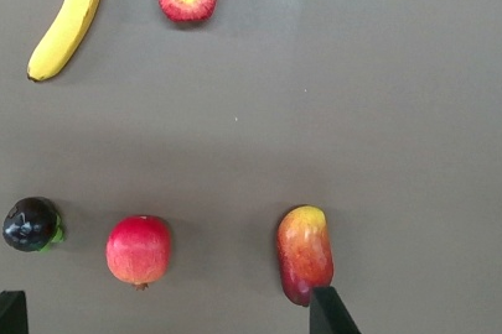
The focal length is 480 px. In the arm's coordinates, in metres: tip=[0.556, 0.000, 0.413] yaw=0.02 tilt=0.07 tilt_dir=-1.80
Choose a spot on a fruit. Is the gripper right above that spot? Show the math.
Fruit: pixel (301, 239)
Where the gripper would land: (200, 114)
Offset right in the image ≈ 0.116 m
Offset up in the image ≈ -0.141 m
Image right, in the arm's axes = (cos(yaw), sin(yaw)) = (cos(0.02), sin(0.02)) = (1.000, 0.020)
Image up, in the arm's axes = (-sin(yaw), cos(yaw)) = (-0.020, 1.000)
Move = offset right * image right + offset up * image up = 0.116 * (1.000, 0.020) + (-0.141) * (-0.020, 1.000) = (0.119, -0.139) m
Goal = tip + move = (0.556, 0.000) + (0.119, -0.139) = (0.675, -0.139) m
Distance to move = sqrt(0.119^2 + (-0.139)^2) = 0.183 m
Lined up (within 0.02 m)? 0.183 >= 0.02, so no
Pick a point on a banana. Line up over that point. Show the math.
Banana: pixel (56, 47)
Where the gripper would land: (200, 114)
Offset right in the image ≈ -0.159 m
Offset up in the image ≈ 0.083 m
Image right, in the arm's axes = (cos(yaw), sin(yaw)) = (cos(0.02), sin(0.02)) = (1.000, 0.020)
Image up, in the arm's axes = (-sin(yaw), cos(yaw)) = (-0.020, 1.000)
Move = offset right * image right + offset up * image up = -0.159 * (1.000, 0.020) + 0.083 * (-0.020, 1.000) = (-0.161, 0.080) m
Goal = tip + move = (0.556, 0.000) + (-0.161, 0.080) = (0.395, 0.080) m
Distance to move = sqrt((-0.161)^2 + 0.080^2) = 0.180 m
Already lined up (within 0.02 m)? 0.180 >= 0.02, so no
